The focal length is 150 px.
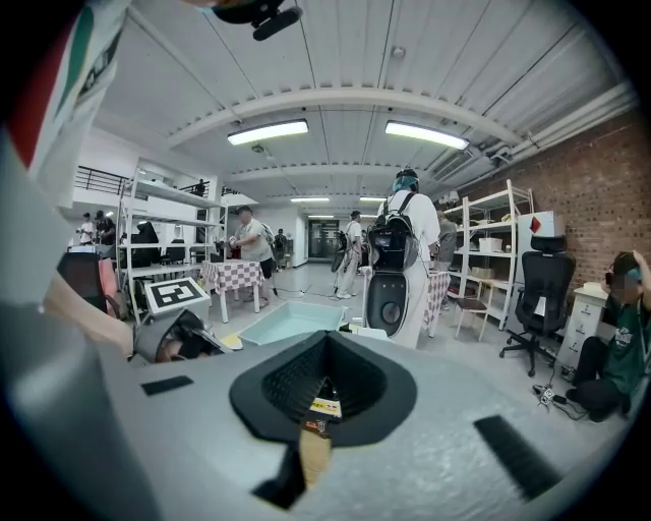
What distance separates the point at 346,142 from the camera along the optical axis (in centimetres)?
240.3

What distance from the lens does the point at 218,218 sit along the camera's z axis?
10.327 feet

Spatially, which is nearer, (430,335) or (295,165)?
(430,335)

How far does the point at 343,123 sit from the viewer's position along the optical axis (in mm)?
1900

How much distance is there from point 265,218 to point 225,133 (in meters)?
3.378

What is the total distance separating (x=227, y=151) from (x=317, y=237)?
12.043 feet

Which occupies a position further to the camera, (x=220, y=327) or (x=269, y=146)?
(x=269, y=146)

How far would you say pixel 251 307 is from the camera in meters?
2.266

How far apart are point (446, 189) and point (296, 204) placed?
450.3 centimetres

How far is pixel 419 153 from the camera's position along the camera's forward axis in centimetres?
237.0

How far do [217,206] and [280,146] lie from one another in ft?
6.120

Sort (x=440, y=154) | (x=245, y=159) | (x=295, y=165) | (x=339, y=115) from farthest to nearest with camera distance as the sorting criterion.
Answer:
(x=295, y=165), (x=245, y=159), (x=440, y=154), (x=339, y=115)

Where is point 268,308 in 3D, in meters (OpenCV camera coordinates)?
(-0.957, 0.839, 2.302)

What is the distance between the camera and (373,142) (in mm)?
2315

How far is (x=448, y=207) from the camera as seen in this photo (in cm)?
278.6

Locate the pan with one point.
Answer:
(290, 325)

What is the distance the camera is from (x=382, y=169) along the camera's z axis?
10.125ft

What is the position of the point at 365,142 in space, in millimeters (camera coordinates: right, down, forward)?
(678, -2035, 2349)
